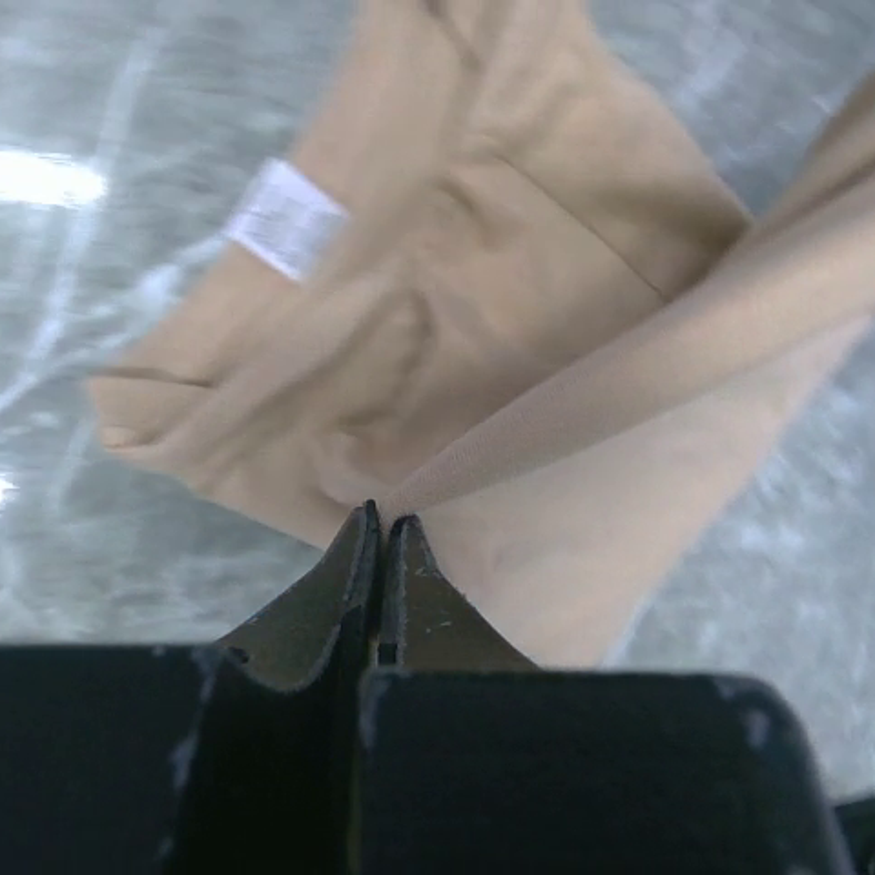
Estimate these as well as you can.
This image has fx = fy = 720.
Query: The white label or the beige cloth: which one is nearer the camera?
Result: the white label
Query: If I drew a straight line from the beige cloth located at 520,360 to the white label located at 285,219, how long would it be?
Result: 10.5 centimetres
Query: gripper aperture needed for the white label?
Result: 3.2 centimetres
